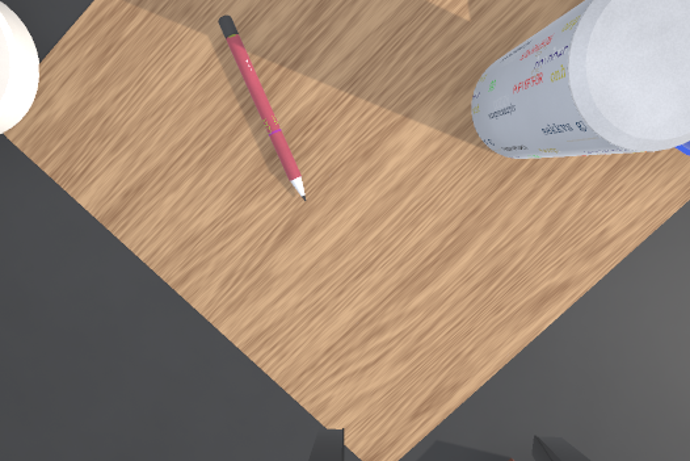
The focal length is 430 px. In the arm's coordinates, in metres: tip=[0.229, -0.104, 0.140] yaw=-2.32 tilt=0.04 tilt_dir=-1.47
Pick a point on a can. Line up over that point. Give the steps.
Can: pixel (613, 79)
Spot straight below the gripper: (380, 288)
Gap right in the image: about 0.067 m
Gap up in the image: about 0.114 m
Image right, in the arm's axes = (cos(yaw), sin(yaw)) = (cos(-2.32), sin(-2.32)) = (-0.681, -0.732)
Image up, in the arm's axes = (-sin(yaw), cos(yaw)) = (0.732, -0.681)
Move = gap right * image right + gap up * image up = 0.067 * (-0.681, -0.732) + 0.114 * (0.732, -0.681) = (0.038, -0.127) m
New position = tip + move = (0.229, -0.104) + (0.038, -0.127) = (0.267, -0.231) m
Distance to move = sqrt(0.038^2 + (-0.127)^2) = 0.133 m
Lined up before the move (within 0.02 m)? 0.133 >= 0.02, so no
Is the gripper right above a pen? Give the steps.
Pen: pixel (261, 103)
Spot straight below the gripper: (380, 288)
Gap right in the image: about -0.080 m
Gap up in the image: about 0.118 m
Image right, in the arm's axes = (cos(yaw), sin(yaw)) = (cos(-2.32), sin(-2.32)) = (-0.681, -0.732)
Image up, in the arm's axes = (-sin(yaw), cos(yaw)) = (0.732, -0.681)
Move = gap right * image right + gap up * image up = -0.080 * (-0.681, -0.732) + 0.118 * (0.732, -0.681) = (0.141, -0.022) m
New position = tip + move = (0.229, -0.104) + (0.141, -0.022) = (0.370, -0.126) m
Distance to move = sqrt(0.141^2 + (-0.022)^2) = 0.143 m
Lined up (within 0.02 m)? 0.143 >= 0.02, so no
